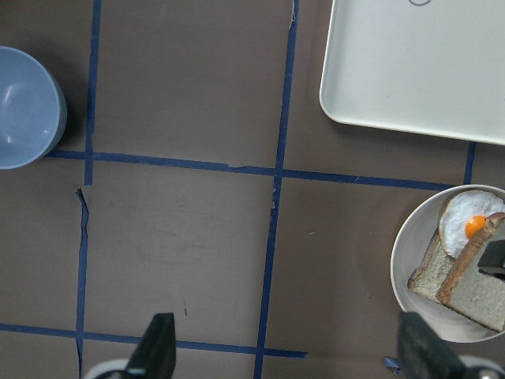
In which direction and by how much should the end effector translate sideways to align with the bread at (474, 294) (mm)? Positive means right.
252
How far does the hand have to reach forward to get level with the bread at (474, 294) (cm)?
27
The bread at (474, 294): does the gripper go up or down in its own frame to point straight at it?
down
